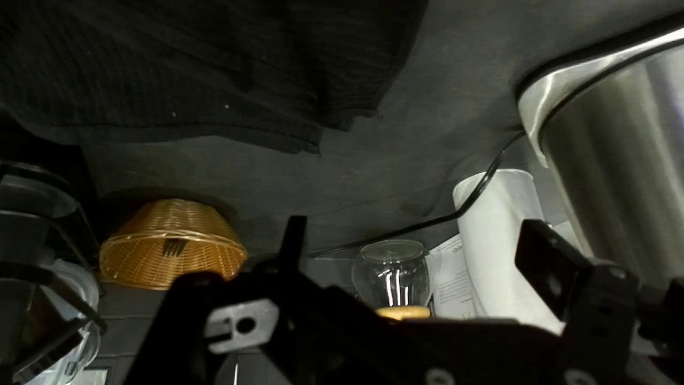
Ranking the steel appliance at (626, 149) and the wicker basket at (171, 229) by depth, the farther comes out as the wicker basket.
